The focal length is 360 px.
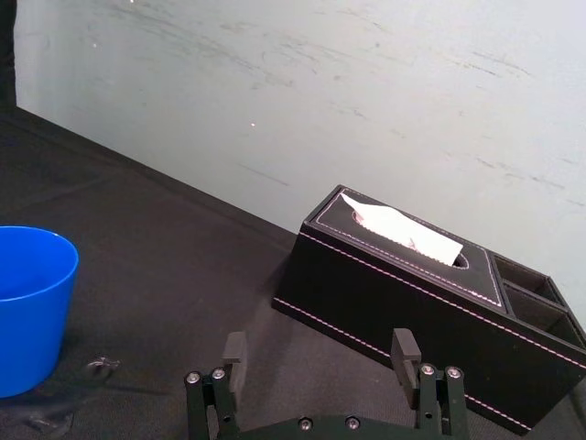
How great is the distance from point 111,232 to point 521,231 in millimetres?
626

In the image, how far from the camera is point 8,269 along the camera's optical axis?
0.22 meters

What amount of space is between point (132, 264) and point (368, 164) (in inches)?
18.30

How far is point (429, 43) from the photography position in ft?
1.86

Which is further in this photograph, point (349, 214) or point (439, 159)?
point (439, 159)

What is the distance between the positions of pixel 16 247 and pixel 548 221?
69.9 cm

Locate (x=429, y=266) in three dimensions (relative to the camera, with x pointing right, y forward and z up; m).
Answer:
(0.111, 0.299, -0.034)

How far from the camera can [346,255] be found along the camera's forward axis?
0.29 metres

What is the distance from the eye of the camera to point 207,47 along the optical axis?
0.70 metres

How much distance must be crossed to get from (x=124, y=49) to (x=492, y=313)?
833 mm

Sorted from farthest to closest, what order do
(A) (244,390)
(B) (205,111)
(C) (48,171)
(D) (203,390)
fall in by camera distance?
(B) (205,111) > (C) (48,171) > (A) (244,390) > (D) (203,390)

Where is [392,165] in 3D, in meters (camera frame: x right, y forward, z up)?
(0.173, 0.653, 0.109)

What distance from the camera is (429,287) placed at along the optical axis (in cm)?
27.8

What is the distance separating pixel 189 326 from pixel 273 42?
0.55 metres

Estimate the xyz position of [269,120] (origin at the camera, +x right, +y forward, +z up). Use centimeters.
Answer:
(-5.2, 70.5, 20.6)

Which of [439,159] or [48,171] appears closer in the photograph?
[48,171]

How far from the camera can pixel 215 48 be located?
0.69 metres

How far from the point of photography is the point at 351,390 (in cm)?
28.6

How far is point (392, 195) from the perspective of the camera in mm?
671

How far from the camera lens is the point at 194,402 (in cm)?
14.3

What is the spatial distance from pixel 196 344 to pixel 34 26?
924 mm

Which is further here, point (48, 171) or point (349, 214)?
point (48, 171)

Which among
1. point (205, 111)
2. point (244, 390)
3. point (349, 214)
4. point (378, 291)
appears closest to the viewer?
point (244, 390)
